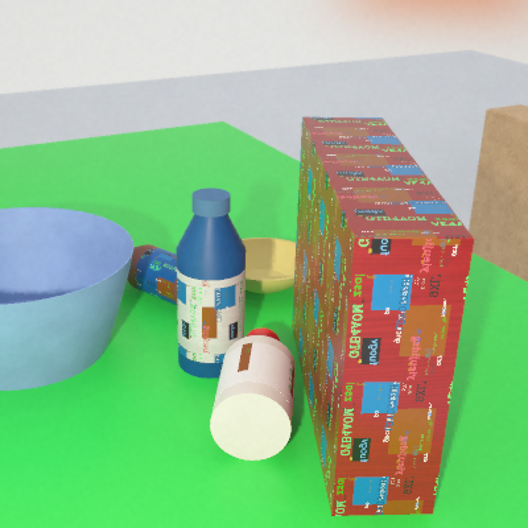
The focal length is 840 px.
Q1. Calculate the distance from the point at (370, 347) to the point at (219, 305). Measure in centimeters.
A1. About 19.8 cm

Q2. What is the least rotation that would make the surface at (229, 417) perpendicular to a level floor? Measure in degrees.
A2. About 0°

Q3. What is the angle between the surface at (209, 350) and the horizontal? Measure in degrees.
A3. About 90°

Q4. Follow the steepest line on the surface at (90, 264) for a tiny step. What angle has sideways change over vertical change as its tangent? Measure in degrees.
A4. About 17°

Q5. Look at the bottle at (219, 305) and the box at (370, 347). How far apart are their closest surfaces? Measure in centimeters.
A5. About 4.8 cm

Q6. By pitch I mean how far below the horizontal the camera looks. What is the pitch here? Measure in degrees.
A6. About 25°

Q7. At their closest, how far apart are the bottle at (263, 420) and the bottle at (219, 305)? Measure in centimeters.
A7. About 0.5 cm

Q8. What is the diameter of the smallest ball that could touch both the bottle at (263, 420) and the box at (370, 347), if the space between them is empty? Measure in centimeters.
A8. About 1.1 cm

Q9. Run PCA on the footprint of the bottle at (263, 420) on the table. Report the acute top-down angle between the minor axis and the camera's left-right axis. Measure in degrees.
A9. About 3°

